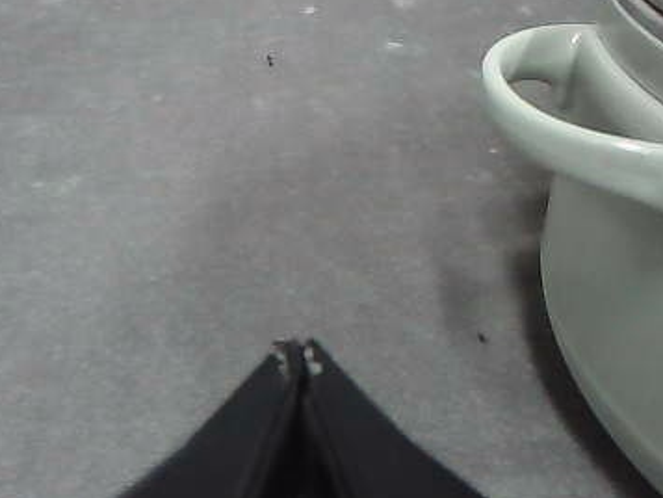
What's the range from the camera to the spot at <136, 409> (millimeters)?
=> 280
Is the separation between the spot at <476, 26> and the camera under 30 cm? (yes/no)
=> no
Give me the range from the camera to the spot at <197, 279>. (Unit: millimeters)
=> 333
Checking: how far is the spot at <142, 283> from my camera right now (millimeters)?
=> 332
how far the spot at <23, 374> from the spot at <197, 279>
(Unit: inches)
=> 2.9
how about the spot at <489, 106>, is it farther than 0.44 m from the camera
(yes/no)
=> no
